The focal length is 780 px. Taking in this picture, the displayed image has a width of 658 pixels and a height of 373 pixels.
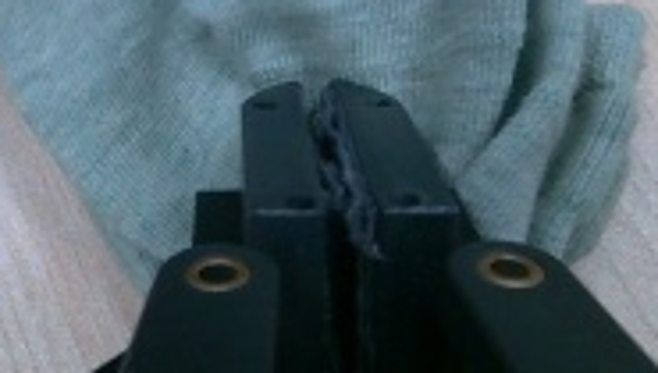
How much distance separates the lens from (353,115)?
0.08 m

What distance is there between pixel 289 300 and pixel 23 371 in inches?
2.50

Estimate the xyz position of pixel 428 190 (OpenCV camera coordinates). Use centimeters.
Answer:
(0.8, 0.0, 6.7)

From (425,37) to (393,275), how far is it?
0.120ft

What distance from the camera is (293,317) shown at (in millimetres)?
69

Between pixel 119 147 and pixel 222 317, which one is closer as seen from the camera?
pixel 222 317

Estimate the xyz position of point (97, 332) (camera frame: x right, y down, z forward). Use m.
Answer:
(-0.035, 0.022, 0.115)

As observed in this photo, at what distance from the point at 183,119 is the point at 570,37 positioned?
48 millimetres

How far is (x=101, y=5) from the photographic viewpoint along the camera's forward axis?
0.299ft

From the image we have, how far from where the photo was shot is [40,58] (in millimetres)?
91

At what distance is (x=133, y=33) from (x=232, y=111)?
0.051 feet

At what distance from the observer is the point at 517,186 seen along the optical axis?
9.4cm

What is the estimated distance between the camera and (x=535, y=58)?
9.5cm

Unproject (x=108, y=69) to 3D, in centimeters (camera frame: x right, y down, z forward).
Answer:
(-2.7, -1.4, 9.1)

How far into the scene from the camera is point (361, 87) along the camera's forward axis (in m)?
0.09

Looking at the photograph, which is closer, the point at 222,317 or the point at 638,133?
the point at 222,317

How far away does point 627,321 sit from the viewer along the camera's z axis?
11.9 centimetres

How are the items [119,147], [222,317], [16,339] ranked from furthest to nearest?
1. [16,339]
2. [119,147]
3. [222,317]

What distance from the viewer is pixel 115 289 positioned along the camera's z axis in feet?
0.38

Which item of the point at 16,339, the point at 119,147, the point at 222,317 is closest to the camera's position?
the point at 222,317

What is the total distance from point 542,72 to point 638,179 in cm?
3.8

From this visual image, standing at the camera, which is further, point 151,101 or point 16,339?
point 16,339

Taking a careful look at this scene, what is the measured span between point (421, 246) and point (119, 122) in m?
0.04
